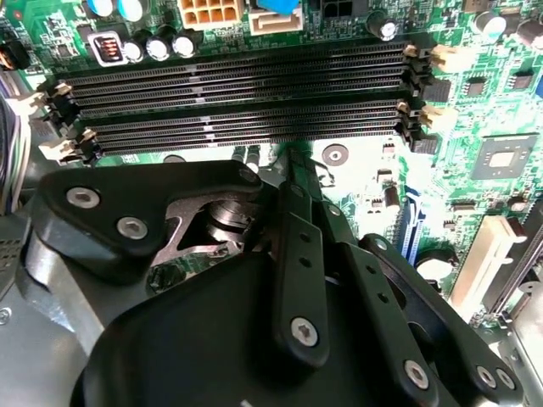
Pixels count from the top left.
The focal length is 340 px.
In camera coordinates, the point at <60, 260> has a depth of 7.1 centimeters.
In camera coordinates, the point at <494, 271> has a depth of 17.8 centimeters.
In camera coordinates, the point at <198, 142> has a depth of 14.5 centimeters.
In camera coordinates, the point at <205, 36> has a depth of 12.1 centimeters.
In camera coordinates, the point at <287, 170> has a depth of 14.6 centimeters.
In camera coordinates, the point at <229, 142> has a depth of 14.4 centimeters.
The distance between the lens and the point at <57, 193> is 7.2 centimeters.
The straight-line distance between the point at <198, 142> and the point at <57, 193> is 7.8 centimeters.
